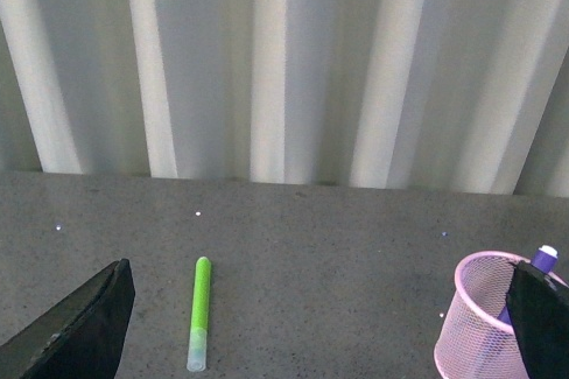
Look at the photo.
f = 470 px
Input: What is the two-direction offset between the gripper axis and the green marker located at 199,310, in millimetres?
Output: 80 millimetres to the left, 261 millimetres down
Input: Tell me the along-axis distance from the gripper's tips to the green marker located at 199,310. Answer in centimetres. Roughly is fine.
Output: 25 centimetres
